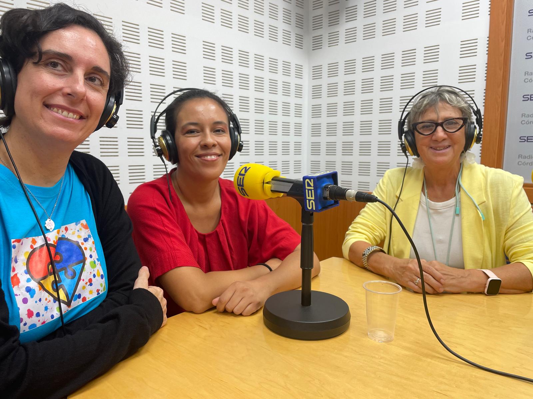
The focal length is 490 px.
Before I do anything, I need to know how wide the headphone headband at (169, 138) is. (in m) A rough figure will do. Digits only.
0.19
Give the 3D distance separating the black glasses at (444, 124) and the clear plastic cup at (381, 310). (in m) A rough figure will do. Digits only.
0.56
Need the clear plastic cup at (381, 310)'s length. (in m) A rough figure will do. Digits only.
0.10
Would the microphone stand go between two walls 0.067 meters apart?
No
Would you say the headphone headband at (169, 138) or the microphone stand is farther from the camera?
headphone headband
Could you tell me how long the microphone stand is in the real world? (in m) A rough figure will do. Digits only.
0.23
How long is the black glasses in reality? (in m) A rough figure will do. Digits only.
0.13
